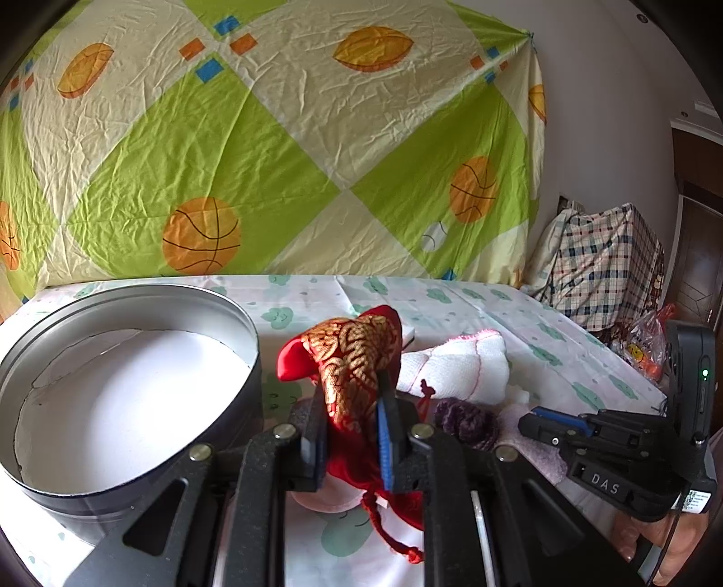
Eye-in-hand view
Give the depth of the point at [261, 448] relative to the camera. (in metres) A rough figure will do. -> 0.07 m
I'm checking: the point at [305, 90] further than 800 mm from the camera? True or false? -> false
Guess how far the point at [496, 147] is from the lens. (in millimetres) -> 485 mm
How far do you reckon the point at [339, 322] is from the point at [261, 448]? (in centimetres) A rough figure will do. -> 6 cm
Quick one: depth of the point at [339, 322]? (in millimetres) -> 117 mm
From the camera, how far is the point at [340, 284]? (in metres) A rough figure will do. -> 0.49 m
